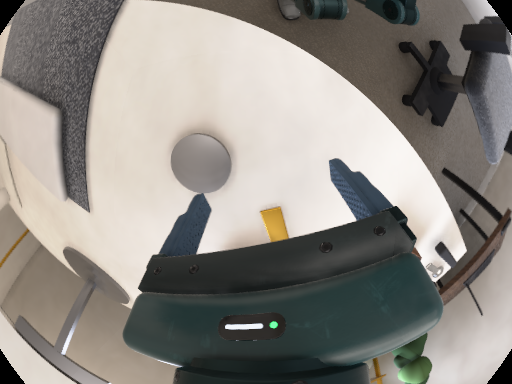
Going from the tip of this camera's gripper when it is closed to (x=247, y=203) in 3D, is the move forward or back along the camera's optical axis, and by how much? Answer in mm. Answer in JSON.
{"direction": "forward", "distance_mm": 59}

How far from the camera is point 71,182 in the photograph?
0.652ft

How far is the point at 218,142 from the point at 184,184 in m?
0.065

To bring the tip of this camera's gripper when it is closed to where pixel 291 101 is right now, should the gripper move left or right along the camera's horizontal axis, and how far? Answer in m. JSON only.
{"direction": "right", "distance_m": 0.024}

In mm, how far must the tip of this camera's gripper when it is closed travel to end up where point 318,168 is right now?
70

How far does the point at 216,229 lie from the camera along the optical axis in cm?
23.5

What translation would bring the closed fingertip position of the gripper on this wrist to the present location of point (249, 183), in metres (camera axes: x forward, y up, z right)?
(0.045, 0.005, -0.016)

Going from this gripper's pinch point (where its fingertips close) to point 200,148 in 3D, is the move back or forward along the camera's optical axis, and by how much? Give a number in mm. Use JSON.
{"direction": "forward", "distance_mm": 21}

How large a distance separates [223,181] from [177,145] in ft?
0.206

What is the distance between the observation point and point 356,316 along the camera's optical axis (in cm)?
3.2

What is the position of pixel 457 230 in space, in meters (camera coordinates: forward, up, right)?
(0.244, -0.098, 0.513)

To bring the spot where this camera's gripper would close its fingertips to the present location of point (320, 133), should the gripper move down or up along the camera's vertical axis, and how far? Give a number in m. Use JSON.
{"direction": "up", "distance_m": 0.054}

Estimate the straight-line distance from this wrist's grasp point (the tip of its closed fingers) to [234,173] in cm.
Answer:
5.3

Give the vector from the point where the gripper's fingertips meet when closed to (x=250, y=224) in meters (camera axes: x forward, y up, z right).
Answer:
(0.076, -0.046, -0.016)

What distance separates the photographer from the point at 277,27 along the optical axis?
0.599 meters

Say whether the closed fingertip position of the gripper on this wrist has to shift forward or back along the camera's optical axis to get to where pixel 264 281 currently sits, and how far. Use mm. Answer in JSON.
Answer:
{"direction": "back", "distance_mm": 100}

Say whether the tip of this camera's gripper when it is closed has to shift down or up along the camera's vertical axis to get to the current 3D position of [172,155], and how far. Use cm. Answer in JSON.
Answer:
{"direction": "up", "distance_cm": 3.4}

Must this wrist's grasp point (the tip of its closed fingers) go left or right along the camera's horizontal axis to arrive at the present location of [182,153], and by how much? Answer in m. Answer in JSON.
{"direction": "left", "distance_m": 0.086}

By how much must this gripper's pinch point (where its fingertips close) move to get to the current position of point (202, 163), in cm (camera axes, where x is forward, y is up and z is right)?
(2.9, 2.5, -6.5)

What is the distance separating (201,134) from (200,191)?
0.215ft
